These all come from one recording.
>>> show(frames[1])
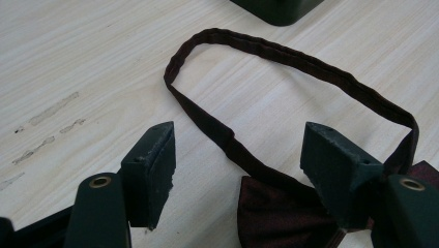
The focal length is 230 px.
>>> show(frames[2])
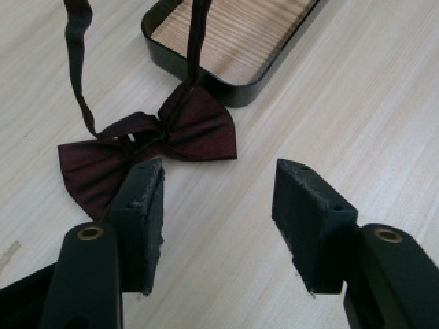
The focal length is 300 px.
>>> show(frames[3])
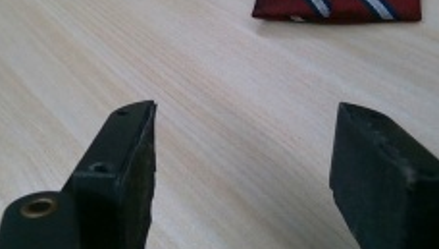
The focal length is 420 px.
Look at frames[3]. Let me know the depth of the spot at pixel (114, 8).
201 millimetres
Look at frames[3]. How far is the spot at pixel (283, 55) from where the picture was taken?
169 millimetres
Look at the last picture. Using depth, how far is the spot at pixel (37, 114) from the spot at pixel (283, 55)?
113 millimetres
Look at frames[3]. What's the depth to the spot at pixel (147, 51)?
186 millimetres
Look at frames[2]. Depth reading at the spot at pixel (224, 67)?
227 millimetres
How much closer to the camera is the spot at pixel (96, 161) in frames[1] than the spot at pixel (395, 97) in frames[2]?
86 millimetres
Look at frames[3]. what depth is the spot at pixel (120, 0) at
202 millimetres
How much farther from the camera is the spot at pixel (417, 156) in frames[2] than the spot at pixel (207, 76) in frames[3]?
48 millimetres
